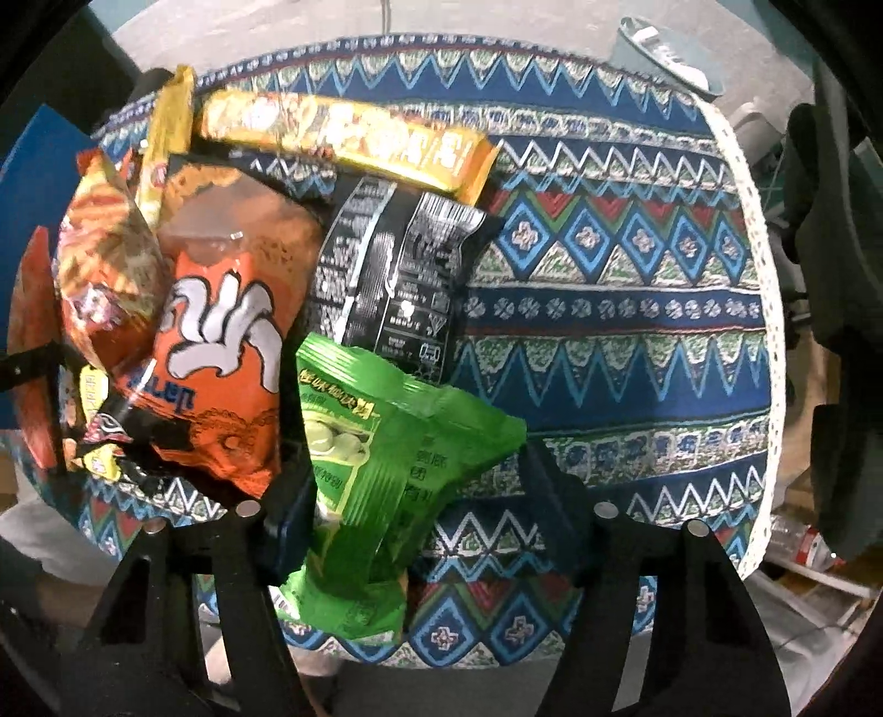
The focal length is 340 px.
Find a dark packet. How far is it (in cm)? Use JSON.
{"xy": [400, 252], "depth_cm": 13.8}
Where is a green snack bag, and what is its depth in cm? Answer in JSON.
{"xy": [393, 444], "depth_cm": 9.2}
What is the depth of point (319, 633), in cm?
11.6
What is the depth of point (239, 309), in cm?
10.3
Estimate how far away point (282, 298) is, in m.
0.120
